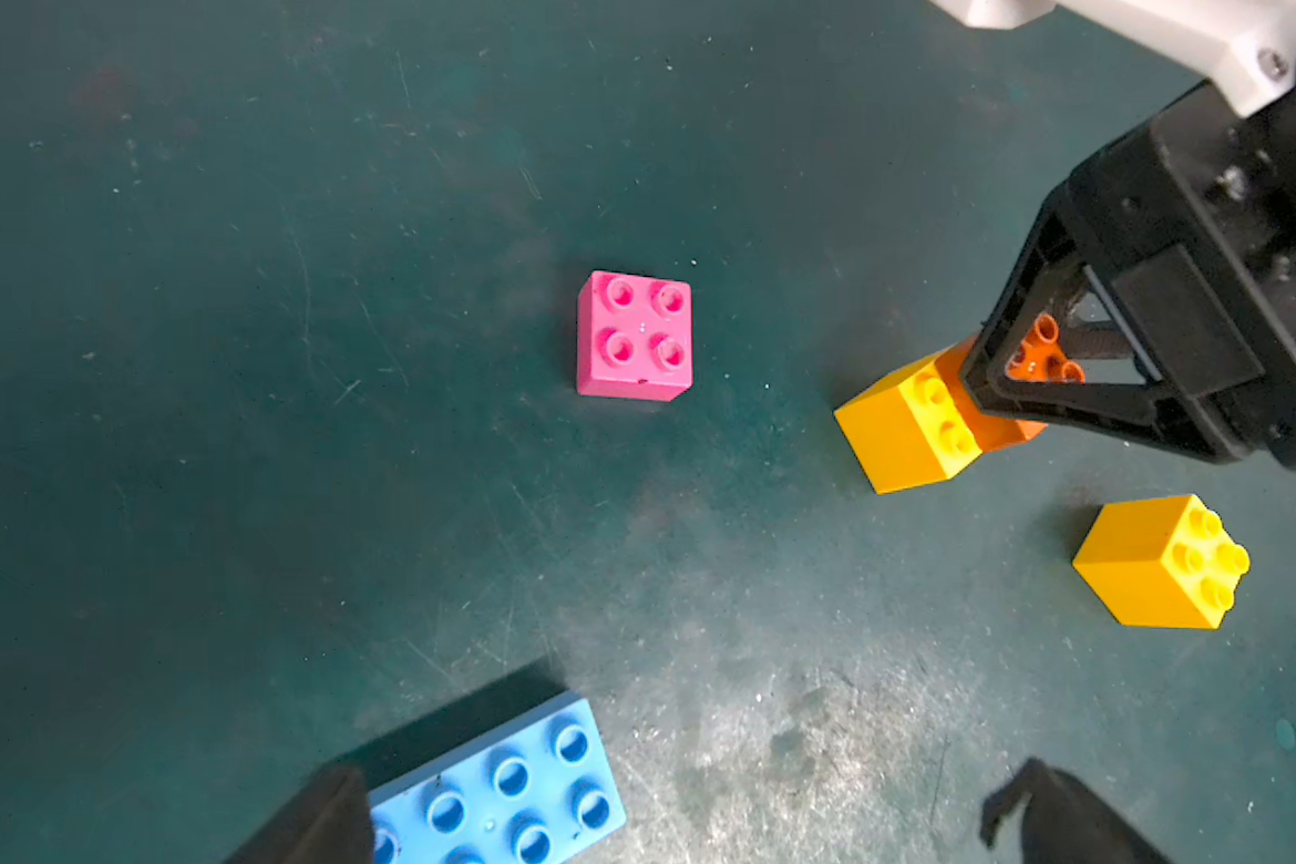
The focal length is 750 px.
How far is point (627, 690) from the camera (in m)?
0.213
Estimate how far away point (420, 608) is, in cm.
19.8
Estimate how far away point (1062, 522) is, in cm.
28.8
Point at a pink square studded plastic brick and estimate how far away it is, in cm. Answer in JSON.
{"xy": [634, 311], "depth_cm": 22.0}
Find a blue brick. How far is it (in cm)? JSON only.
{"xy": [516, 800], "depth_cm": 17.6}
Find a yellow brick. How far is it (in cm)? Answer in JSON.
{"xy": [1159, 561], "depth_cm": 25.2}
